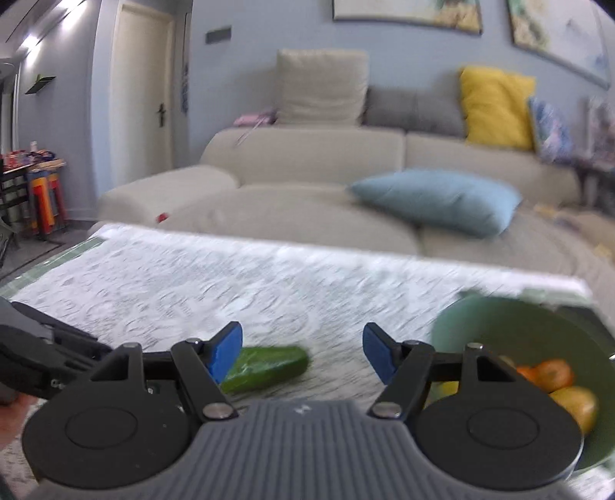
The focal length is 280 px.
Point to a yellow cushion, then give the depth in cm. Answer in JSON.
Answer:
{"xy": [496, 106], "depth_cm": 96.5}

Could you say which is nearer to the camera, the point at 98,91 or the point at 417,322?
the point at 417,322

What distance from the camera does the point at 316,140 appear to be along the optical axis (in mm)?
1220

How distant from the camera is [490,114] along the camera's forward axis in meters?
0.98

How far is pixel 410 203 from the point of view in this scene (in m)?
0.69

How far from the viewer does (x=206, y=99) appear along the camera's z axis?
144.7cm

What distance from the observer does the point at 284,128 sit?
128.5cm

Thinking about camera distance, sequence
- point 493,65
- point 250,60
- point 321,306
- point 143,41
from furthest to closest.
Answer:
point 143,41 → point 250,60 → point 493,65 → point 321,306

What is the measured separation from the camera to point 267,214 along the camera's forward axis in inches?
29.08

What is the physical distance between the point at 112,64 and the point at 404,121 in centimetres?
241.8

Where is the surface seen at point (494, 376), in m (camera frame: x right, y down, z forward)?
(0.055, 0.034, 0.065)

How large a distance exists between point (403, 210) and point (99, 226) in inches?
37.02

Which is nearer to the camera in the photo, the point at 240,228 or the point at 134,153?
the point at 240,228

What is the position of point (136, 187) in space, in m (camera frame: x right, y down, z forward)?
(-0.593, -0.254, 0.880)

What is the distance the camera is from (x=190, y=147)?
5.203 feet

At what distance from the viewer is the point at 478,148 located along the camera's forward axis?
1040mm

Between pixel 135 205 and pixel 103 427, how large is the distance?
36.63 inches

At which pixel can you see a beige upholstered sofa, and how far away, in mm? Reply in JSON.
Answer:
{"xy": [308, 154], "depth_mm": 1227}

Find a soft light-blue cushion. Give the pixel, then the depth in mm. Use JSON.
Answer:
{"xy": [438, 200], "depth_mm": 635}

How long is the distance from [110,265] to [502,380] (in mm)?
599
